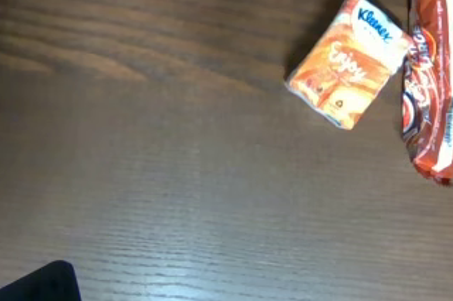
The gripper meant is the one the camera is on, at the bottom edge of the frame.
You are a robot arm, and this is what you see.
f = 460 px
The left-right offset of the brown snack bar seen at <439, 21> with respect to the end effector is 9.6 centimetres to the right.
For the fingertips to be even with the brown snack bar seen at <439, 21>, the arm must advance 23.3 centimetres.
